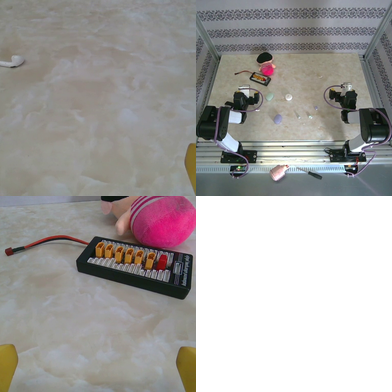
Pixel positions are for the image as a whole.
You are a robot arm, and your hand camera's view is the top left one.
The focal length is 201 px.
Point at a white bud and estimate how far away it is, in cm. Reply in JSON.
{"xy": [13, 62], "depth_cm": 25.6}
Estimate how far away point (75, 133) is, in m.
0.190
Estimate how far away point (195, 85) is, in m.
0.225
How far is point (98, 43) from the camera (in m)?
0.285
